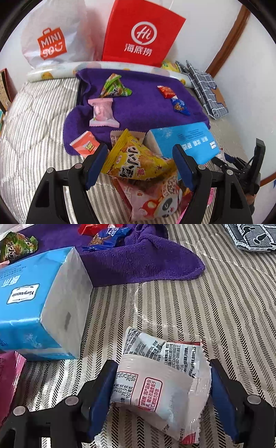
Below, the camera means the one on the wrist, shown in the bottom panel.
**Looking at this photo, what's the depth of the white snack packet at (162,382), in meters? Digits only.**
0.103

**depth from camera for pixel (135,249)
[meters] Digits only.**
0.155

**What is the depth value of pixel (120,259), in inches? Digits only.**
6.4

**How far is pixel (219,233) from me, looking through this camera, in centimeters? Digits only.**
21.9

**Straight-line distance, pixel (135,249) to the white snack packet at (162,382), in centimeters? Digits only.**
11.5

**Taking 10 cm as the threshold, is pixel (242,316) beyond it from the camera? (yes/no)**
yes

